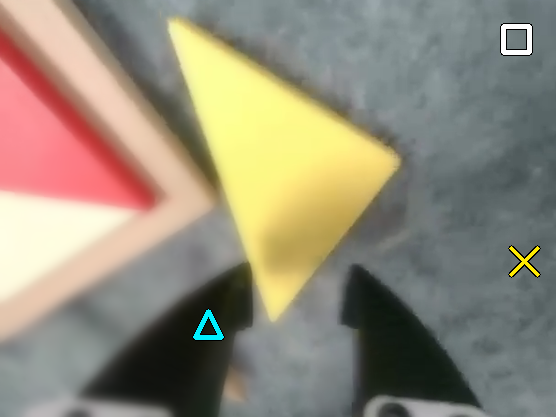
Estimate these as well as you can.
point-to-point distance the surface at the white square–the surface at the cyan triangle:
0.107 metres
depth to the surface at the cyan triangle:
0.099 metres
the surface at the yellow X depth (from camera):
0.135 metres
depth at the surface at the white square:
0.106 metres
